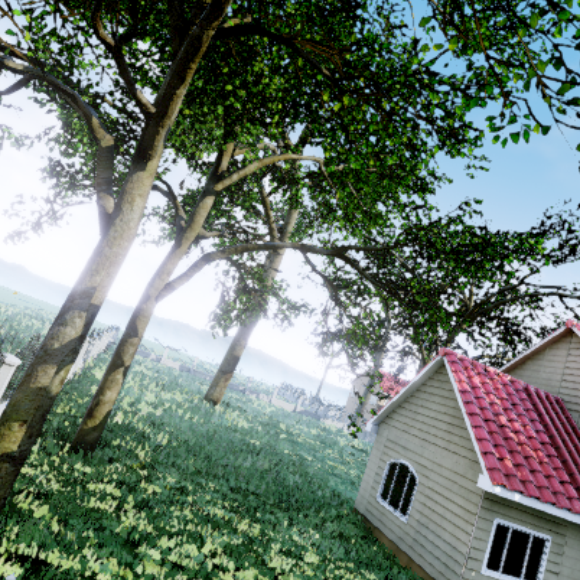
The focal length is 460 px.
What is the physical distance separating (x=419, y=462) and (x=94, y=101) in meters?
14.9

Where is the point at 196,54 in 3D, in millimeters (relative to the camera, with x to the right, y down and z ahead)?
(-1515, -3855, 7386)

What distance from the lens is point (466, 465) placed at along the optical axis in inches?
518

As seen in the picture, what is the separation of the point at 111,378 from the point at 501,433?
11.1m

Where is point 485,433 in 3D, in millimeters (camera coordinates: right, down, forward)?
(5448, 3968, 12956)

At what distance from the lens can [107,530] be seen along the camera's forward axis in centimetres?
876

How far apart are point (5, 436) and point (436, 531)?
11.4 metres

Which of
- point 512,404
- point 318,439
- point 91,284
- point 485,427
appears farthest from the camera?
point 318,439

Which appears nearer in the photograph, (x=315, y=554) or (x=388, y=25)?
(x=315, y=554)

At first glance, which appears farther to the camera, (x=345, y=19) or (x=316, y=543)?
(x=316, y=543)

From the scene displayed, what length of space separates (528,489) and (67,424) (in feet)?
44.3

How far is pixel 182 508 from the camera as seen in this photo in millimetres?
11314

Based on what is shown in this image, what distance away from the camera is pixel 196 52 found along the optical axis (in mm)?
7366

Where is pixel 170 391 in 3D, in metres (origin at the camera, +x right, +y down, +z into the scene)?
(-7.45, 6.30, 29.36)

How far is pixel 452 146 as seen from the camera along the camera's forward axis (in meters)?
9.42

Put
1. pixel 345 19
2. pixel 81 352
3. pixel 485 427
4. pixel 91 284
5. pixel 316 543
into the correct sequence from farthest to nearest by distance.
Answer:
pixel 81 352
pixel 485 427
pixel 316 543
pixel 345 19
pixel 91 284

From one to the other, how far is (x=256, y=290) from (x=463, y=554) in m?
9.47

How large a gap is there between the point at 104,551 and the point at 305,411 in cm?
4778

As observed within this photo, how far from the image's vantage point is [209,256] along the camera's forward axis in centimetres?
1305

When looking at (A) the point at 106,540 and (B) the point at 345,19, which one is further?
(B) the point at 345,19

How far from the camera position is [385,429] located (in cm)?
1753

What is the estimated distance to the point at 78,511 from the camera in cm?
916

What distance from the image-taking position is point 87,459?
12.0m
